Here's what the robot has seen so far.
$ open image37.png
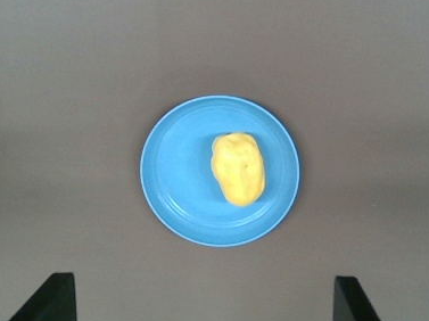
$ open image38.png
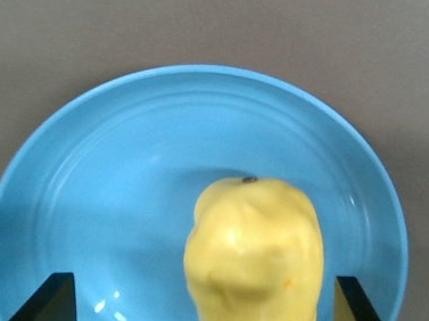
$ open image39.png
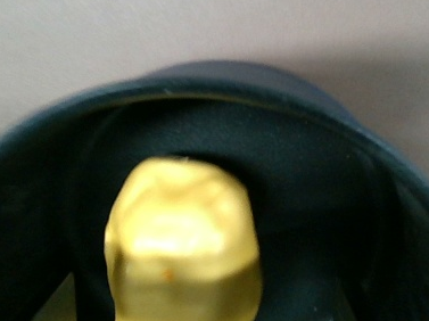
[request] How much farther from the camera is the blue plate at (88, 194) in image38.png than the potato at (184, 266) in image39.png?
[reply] 0.06 m
